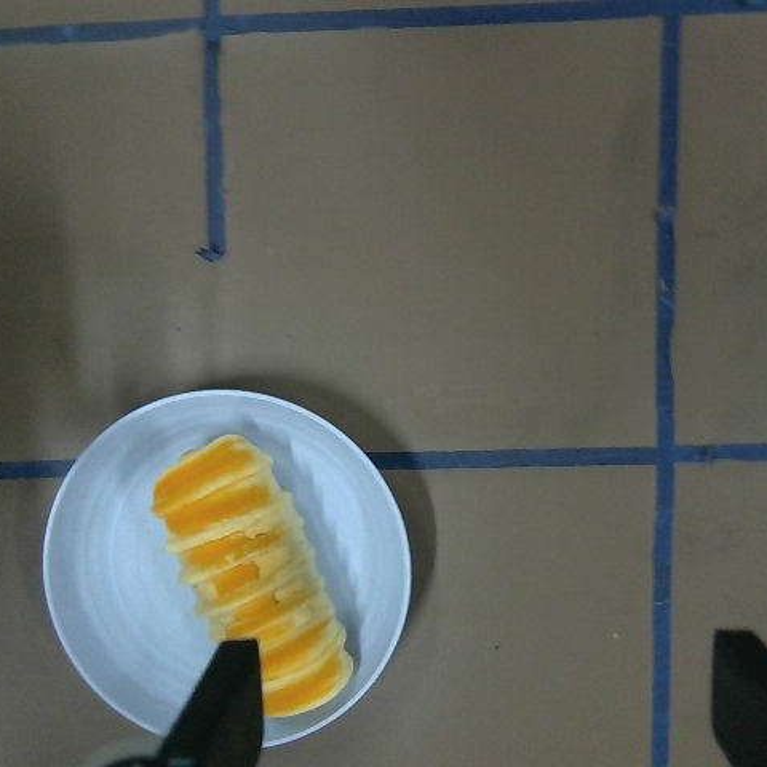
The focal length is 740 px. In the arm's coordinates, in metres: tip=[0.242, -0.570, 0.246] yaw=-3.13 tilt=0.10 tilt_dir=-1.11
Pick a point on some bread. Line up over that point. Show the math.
Bread: pixel (251, 577)
Spot straight below the gripper: (469, 474)
Gap right in the image ~ -0.113 m
Gap up in the image ~ -0.045 m
Image right, in the arm's axes = (cos(yaw), sin(yaw)) = (cos(-3.13), sin(-3.13)) = (-1.000, -0.012)
Image up, in the arm's axes = (-sin(yaw), cos(yaw)) = (0.012, -1.000)
Move = gap right * image right + gap up * image up = -0.113 * (-1.000, -0.012) + (-0.045) * (0.012, -1.000) = (0.112, 0.046) m
Goal = tip + move = (0.242, -0.570) + (0.112, 0.046) = (0.354, -0.524) m
Distance to move = sqrt(0.112**2 + 0.046**2) = 0.121 m
Lined up to begin with (within 0.02 m)? 0.121 >= 0.02, so no
